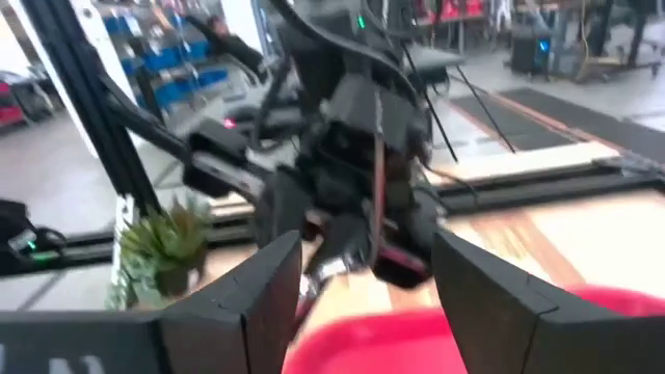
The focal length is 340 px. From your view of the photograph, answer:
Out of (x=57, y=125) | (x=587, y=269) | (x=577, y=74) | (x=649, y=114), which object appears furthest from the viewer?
(x=57, y=125)

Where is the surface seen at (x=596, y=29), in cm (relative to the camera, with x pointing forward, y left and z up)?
(373.3, -290.4, 179.8)

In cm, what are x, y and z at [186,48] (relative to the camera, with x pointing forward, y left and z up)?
(433.4, 193.1, 184.0)

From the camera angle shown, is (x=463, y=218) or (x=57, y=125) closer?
(x=463, y=218)

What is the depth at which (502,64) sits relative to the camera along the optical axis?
16.629 feet

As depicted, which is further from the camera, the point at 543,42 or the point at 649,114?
the point at 543,42

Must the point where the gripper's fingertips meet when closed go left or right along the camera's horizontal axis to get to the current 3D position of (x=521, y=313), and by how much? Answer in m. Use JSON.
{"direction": "right", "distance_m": 0.025}

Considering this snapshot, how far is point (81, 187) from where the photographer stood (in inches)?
114.05

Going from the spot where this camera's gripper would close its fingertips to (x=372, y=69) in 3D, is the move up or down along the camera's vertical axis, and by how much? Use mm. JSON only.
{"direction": "up", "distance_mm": 100}

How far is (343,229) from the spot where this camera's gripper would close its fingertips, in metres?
0.088

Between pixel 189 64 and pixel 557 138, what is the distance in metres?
4.277

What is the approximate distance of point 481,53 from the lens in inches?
217.78

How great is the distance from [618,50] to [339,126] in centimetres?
498.7

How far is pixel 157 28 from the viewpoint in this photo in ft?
13.068

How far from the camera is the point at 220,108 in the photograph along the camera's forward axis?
1.042m

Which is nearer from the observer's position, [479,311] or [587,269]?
[479,311]

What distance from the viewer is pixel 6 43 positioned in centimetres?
410.2

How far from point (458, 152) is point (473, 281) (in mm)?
2763

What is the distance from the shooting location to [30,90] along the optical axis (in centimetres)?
442.8

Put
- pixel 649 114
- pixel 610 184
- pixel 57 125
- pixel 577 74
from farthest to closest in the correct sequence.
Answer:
1. pixel 57 125
2. pixel 577 74
3. pixel 649 114
4. pixel 610 184

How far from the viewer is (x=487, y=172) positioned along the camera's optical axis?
56.6 cm

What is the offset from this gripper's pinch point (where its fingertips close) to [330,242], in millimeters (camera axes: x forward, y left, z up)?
(85, 14, -11)

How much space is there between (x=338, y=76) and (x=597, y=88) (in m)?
4.356

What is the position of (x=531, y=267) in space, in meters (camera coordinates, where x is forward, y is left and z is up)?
(0.377, -0.219, -0.086)

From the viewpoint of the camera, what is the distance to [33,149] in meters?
4.327

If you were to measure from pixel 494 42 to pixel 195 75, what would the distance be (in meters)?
4.466
